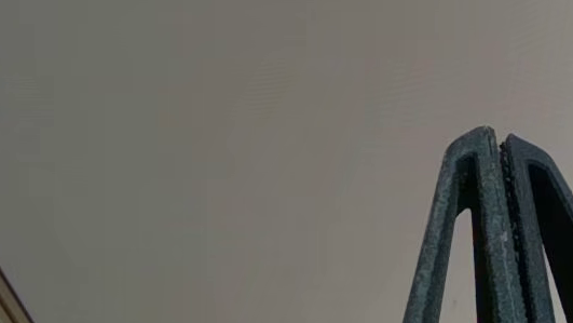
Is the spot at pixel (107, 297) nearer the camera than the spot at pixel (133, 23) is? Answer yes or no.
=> no
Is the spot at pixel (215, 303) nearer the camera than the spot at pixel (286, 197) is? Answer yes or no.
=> no
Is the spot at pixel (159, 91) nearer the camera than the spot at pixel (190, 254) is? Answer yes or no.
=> yes
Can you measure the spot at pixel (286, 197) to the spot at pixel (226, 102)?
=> 10.9 cm
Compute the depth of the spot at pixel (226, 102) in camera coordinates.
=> 60.8 cm
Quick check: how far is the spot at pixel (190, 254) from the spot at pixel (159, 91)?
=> 19.5 cm
